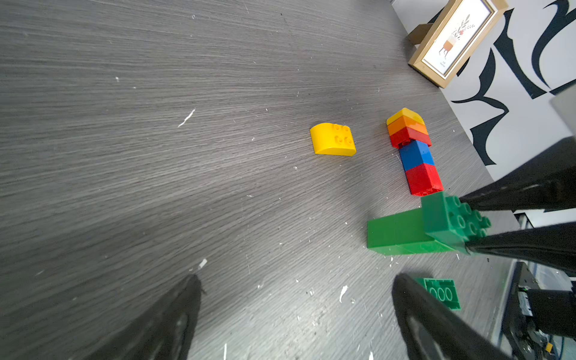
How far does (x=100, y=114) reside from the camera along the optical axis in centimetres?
14.7

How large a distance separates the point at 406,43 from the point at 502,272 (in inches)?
22.88

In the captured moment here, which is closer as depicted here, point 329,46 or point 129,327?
point 129,327

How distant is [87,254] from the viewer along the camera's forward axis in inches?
4.69

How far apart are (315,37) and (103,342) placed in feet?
1.321

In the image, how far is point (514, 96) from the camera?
0.524 m

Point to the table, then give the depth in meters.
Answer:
(156, 156), 0.156 meters

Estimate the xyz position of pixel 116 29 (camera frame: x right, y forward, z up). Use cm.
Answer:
(-15.5, 17.6, 11.7)

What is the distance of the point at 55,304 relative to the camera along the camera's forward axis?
107 millimetres

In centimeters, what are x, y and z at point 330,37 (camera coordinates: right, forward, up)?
(6.6, 36.4, 23.0)

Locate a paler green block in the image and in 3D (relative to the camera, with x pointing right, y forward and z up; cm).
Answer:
(396, 233), at (10.3, 20.1, -5.7)

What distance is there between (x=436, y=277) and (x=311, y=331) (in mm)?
210

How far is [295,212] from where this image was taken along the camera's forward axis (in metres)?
0.200

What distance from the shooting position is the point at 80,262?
0.117 metres

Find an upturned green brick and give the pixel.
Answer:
(441, 292)

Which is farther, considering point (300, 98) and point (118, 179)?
point (300, 98)

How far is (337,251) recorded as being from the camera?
0.208 meters

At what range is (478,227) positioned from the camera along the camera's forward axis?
6.45 inches

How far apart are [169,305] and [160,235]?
0.081m

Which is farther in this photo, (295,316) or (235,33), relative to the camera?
(235,33)
